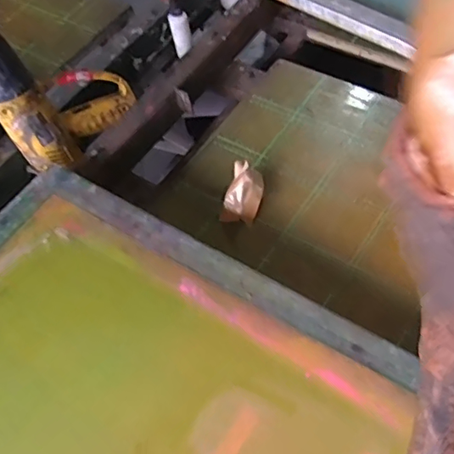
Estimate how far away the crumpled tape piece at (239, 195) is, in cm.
72.5
